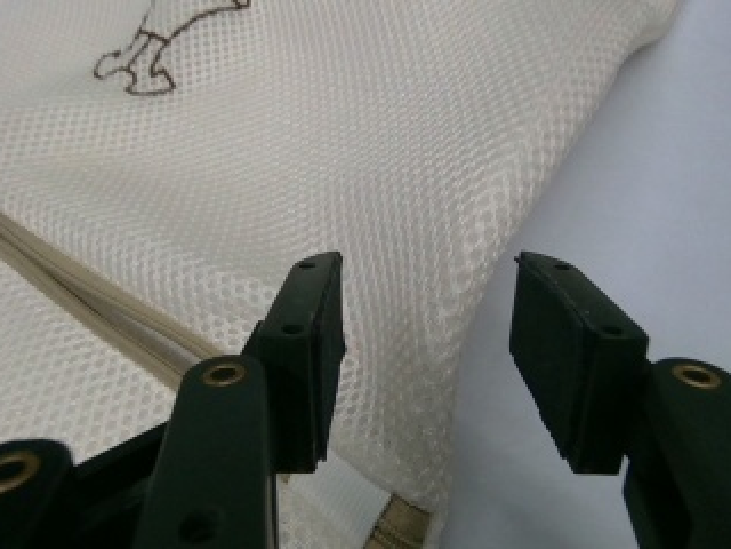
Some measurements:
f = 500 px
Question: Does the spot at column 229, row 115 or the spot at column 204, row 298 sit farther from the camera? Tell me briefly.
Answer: It's the spot at column 229, row 115.

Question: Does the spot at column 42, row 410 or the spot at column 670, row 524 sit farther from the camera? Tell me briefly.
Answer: It's the spot at column 42, row 410.

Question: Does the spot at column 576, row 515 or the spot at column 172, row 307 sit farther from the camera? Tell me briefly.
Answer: It's the spot at column 172, row 307.

